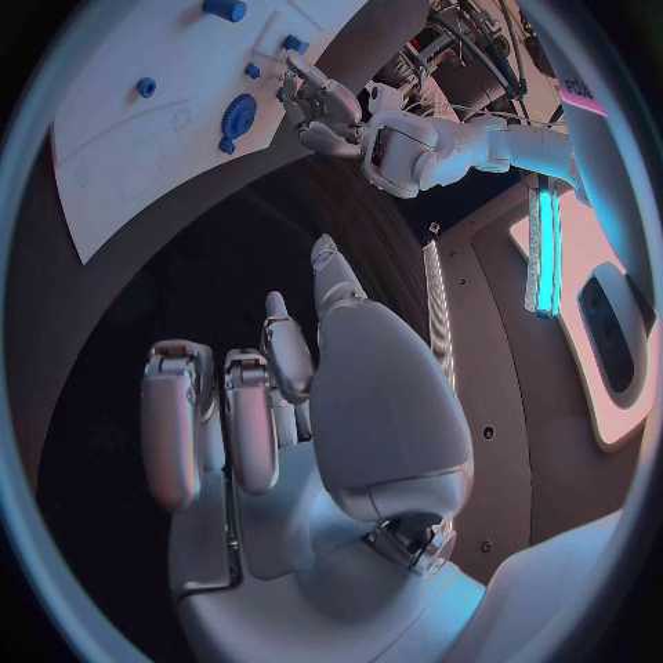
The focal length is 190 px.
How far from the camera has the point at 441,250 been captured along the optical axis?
94.62 inches

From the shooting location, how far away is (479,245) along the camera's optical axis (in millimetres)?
1758

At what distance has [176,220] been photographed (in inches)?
9.41

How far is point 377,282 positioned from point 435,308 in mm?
1117

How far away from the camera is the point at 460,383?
1.329 meters

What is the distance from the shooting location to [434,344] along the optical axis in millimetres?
1719

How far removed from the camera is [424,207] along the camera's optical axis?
2.446 meters

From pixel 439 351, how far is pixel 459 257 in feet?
3.882

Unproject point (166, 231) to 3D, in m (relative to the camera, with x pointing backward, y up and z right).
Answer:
(-0.231, 0.137, -0.273)

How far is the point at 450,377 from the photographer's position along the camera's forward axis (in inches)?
54.84

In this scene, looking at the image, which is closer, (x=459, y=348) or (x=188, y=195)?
(x=188, y=195)

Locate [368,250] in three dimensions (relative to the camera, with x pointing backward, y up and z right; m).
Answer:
(-1.351, 0.491, 0.322)

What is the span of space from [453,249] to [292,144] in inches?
102.91

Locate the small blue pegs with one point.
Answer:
(144,86)

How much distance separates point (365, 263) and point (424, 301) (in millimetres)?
1148

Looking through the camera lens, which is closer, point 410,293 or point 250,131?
point 250,131

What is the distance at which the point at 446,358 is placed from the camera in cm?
154.3
